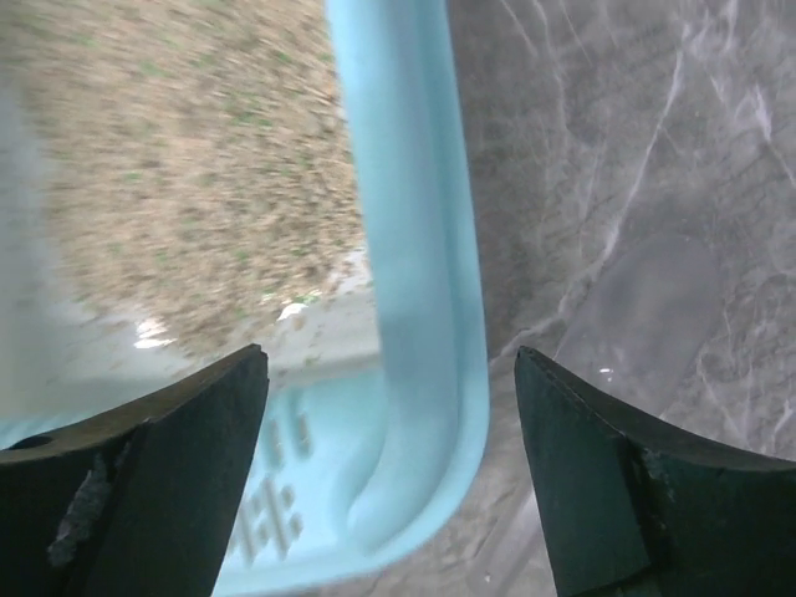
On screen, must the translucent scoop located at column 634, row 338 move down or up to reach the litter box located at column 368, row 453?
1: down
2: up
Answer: 1: down
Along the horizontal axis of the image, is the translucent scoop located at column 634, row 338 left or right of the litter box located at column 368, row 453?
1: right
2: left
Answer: 1: right
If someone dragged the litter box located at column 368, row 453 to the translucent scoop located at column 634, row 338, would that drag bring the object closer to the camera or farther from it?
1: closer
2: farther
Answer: 2: farther
